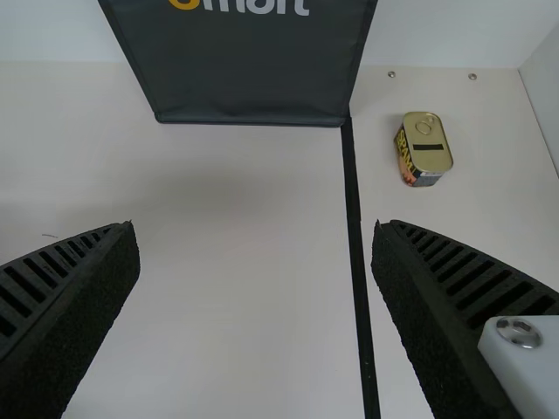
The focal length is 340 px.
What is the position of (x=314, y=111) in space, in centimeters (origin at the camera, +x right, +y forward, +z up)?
(5.0, 50.4, 14.4)

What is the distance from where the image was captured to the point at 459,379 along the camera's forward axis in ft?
0.205

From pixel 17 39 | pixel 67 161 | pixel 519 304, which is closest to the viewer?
pixel 519 304

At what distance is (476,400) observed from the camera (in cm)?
5.7

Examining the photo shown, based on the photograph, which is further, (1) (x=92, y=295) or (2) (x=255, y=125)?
(2) (x=255, y=125)

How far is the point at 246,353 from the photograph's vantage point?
39.4 centimetres

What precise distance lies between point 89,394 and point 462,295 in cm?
43.0

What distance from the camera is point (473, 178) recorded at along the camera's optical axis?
1.637 ft

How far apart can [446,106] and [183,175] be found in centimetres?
43.0

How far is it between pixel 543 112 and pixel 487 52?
0.431 feet

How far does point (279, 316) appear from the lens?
412 mm

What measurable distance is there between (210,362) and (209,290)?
0.083 metres

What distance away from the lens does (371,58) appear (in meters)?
0.579

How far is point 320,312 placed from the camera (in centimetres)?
41.5

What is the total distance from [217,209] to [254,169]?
0.080 meters

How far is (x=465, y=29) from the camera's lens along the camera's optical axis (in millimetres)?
526

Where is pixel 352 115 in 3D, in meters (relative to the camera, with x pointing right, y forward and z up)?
(0.114, 0.542, 0.148)

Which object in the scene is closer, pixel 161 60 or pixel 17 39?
pixel 161 60

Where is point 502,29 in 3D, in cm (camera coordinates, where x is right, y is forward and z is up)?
(34.4, 52.5, 27.8)

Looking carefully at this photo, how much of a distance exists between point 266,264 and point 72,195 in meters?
0.288

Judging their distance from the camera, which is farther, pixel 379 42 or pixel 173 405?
pixel 379 42

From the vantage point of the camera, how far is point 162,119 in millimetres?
520

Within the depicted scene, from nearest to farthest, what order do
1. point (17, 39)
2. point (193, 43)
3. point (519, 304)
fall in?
point (519, 304)
point (193, 43)
point (17, 39)
